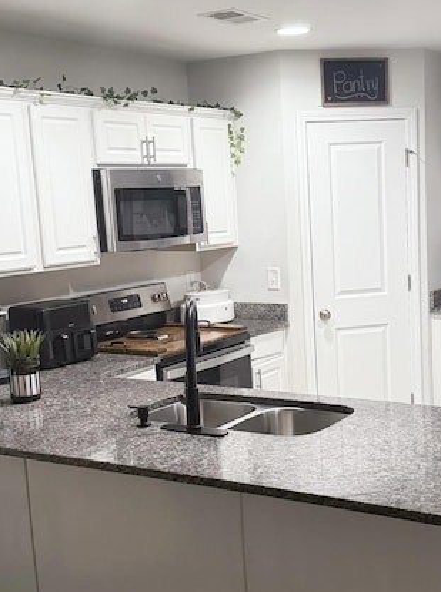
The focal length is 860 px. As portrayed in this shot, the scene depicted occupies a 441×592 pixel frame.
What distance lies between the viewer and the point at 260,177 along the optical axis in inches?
198

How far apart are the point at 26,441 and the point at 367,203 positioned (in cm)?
288

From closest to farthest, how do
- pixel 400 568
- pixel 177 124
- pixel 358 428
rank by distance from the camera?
pixel 400 568 < pixel 358 428 < pixel 177 124

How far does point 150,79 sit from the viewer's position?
4.92 metres

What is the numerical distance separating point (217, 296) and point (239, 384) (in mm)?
621

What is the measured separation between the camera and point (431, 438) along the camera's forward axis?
8.13 feet

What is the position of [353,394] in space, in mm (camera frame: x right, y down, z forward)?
(806, 597, 5138)

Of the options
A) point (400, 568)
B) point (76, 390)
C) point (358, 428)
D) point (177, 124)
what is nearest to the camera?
point (400, 568)

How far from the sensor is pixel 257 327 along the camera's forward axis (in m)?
4.86

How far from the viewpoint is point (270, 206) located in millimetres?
5008

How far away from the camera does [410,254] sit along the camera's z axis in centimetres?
505

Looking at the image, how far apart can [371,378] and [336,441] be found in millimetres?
2637

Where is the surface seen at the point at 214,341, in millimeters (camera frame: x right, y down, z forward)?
(-25, 228, 4285)

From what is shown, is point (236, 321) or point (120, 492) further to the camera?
point (236, 321)

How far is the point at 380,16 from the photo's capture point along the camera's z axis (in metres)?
4.01

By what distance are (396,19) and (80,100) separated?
1.54 meters

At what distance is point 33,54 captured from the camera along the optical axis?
4.19 meters

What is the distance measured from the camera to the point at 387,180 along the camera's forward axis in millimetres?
5005

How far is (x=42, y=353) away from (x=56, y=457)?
54.4 inches

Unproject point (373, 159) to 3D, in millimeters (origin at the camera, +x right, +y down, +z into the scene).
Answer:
(899, -805, 4991)

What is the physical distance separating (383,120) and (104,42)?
1639 millimetres

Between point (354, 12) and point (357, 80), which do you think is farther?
point (357, 80)

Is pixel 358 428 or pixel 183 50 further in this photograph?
pixel 183 50
